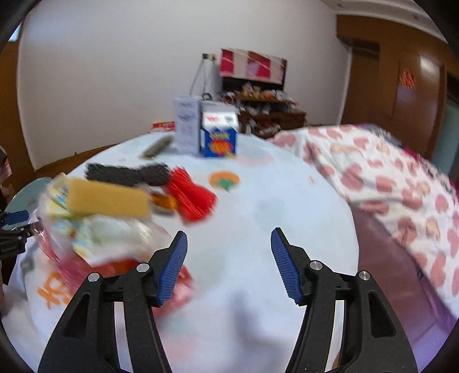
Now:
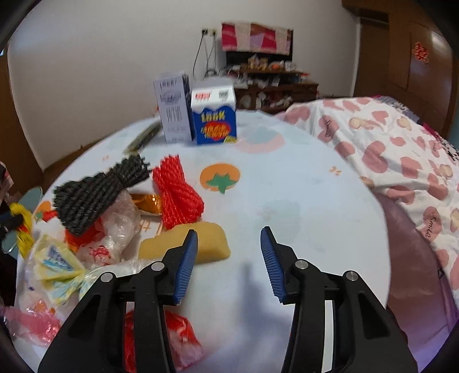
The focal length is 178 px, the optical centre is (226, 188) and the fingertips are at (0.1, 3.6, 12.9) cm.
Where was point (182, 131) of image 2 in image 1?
[192, 145]
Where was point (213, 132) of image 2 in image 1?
[218, 148]
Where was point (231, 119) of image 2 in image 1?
[232, 139]
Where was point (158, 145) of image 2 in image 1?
[171, 155]
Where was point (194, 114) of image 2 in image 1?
[206, 132]
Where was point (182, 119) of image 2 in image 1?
[193, 136]
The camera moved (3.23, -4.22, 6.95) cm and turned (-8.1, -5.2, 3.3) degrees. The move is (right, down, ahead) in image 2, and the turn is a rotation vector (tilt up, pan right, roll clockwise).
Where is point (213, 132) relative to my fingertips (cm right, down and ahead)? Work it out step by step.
Match in image 1: (218, 148)
Lens distortion: small
Corrected for the turn = (218, 148) rotated by (8.1, 5.2, -3.3) degrees = (231, 121)
Shift in x = 231 − 213 = 18 px
Pixels from centre = 231 − 226 = 5 px
Depth = (focal length × move right − pixels from centre × move ahead) ÷ shift = (178 × 3.23 − 5 × 6.95) ÷ 18 = (574.94 − 34.75) ÷ 18 = 540.19 ÷ 18 = 30.0 cm
Right of the camera ≈ -2.3 cm
Down from the camera ≈ -9.7 cm
Offset = (right, down, depth) − fingertips = (-2.3, -9.7, 30.0) − (0.1, 3.6, 12.9) = (-2.4, -13.3, 17.1) cm
Between the fingers? no
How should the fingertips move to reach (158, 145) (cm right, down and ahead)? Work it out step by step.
Match in image 1: (171, 155)
Lens distortion: too large to triangulate
Estimated depth ≈ 32.0 cm
Right of the camera ≈ -13.2 cm
Down from the camera ≈ -8.2 cm
Offset = (right, down, depth) − fingertips = (-13.2, -8.2, 32.0) − (0.1, 3.6, 12.9) = (-13.3, -11.8, 19.1) cm
Between the fingers? no
